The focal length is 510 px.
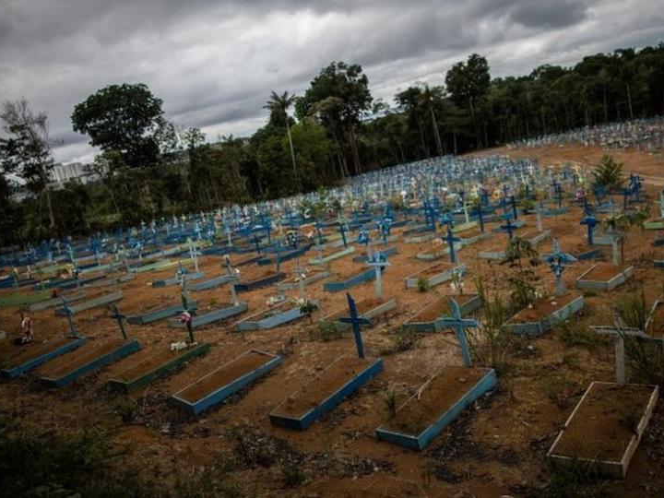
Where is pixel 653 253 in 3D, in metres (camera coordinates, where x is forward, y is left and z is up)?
(10.96, -7.06, -0.09)

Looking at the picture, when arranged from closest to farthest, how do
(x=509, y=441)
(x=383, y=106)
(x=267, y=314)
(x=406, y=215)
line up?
(x=509, y=441) → (x=267, y=314) → (x=406, y=215) → (x=383, y=106)

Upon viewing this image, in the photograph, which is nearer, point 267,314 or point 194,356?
point 194,356

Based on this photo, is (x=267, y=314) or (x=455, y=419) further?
(x=267, y=314)

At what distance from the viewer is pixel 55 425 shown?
730 cm

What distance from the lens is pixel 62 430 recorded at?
7.04 m

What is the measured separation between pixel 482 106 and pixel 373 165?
16744 mm

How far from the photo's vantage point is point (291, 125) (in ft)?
178

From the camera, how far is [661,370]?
5.50m

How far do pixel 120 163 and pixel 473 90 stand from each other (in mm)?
46497

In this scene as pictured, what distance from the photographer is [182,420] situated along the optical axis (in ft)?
23.0

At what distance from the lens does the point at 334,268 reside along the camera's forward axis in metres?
15.3

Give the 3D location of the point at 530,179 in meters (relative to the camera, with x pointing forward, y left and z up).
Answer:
(25.64, -10.10, 3.54)

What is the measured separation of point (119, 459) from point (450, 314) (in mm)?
5509

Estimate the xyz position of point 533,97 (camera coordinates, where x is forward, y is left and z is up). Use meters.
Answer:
(67.92, -27.13, 20.42)

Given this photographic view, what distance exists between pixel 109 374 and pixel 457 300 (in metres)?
6.29

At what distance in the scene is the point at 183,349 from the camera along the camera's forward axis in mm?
9323

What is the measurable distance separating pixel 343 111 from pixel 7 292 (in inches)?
1750

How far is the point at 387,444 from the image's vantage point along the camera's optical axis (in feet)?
18.1

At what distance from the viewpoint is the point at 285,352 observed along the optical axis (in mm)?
8804

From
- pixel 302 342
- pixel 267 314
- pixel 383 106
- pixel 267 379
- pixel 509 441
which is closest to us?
pixel 509 441

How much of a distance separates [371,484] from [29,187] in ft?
128

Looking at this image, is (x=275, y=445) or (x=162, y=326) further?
(x=162, y=326)
